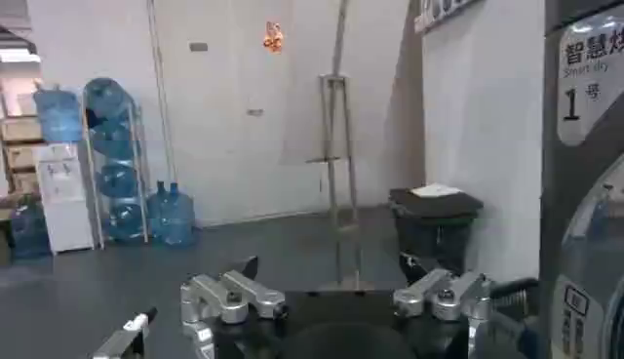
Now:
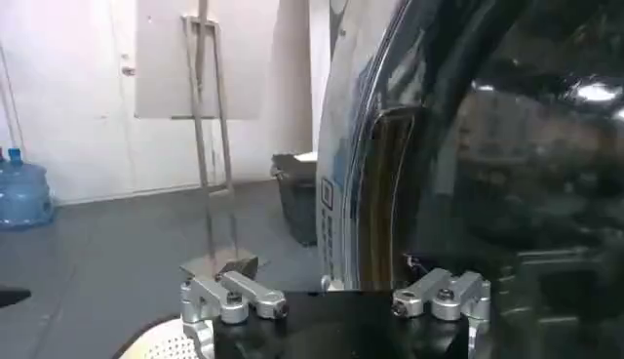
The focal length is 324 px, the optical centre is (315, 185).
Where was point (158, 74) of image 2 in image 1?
[299, 126]
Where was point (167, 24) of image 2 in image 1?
[307, 84]
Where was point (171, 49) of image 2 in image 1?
[309, 104]
